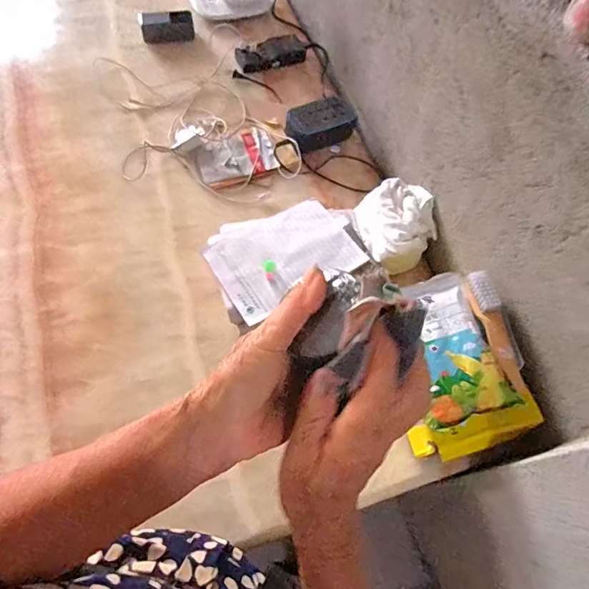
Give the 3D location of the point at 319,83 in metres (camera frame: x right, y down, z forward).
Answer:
(0.061, -0.520, 1.140)

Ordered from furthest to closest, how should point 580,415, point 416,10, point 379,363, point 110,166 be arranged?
point 110,166, point 416,10, point 580,415, point 379,363

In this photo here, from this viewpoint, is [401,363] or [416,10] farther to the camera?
[416,10]

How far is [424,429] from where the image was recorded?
669mm

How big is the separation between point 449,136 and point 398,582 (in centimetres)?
95.0

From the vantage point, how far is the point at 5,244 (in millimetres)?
890

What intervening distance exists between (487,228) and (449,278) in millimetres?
101

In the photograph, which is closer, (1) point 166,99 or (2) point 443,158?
(2) point 443,158

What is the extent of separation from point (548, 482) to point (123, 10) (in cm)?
143.6

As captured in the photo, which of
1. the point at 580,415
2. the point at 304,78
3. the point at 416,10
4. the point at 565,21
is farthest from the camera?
the point at 304,78

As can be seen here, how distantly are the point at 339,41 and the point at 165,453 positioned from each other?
1.128 m

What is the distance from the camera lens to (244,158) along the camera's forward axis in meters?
1.017

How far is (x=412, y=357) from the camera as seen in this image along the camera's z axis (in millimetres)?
272

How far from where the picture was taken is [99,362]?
2.644 ft

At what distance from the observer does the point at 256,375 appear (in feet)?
0.886

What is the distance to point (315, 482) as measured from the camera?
269 millimetres

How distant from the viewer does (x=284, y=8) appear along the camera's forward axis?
4.263 feet

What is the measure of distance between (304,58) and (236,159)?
37.2 centimetres

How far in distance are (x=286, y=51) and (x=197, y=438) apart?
1154 millimetres

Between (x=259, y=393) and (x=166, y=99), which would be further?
(x=166, y=99)

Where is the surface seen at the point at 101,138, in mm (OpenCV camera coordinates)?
(-433, -350, 1036)

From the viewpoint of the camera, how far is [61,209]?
3.096ft

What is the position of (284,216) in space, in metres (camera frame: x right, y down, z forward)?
(-0.021, -0.154, 0.919)
